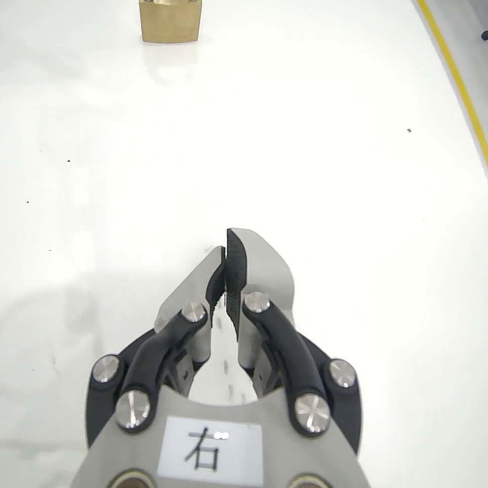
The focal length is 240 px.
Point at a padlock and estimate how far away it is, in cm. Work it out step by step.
Position in the image: (169, 19)
Endpoints: (140, 16), (200, 16)
Span in the image = 200 - 140 = 60 px
Physical span ≈ 4.4 cm
Distance from the camera = focal length * physical span / span in the image = 240 * 4.4 / 60 = 17.6 cm
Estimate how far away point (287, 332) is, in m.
0.074
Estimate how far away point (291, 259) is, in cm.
18.1
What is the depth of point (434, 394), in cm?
19.0
